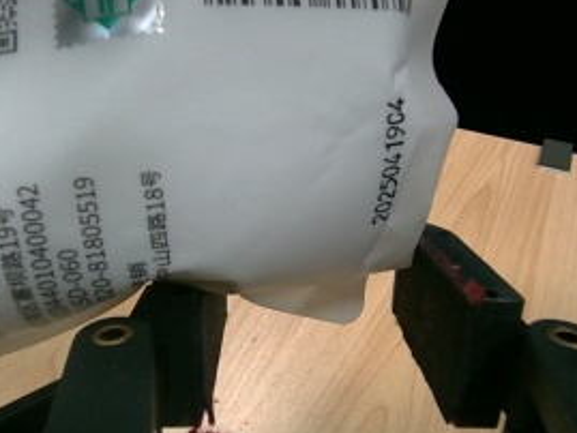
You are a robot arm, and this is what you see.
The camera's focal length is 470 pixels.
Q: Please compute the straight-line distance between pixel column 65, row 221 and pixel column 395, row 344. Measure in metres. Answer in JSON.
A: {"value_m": 0.173}
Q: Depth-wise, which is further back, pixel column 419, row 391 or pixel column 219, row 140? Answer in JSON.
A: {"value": "pixel column 419, row 391"}
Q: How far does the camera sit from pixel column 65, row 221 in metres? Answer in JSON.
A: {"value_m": 0.062}
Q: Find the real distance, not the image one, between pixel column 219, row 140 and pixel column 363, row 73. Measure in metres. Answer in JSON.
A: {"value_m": 0.022}
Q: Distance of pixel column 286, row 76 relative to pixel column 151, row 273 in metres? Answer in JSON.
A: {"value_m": 0.035}
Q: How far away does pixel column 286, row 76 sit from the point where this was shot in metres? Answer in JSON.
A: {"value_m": 0.064}
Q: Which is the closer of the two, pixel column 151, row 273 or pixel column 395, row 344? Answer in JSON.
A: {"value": "pixel column 151, row 273"}
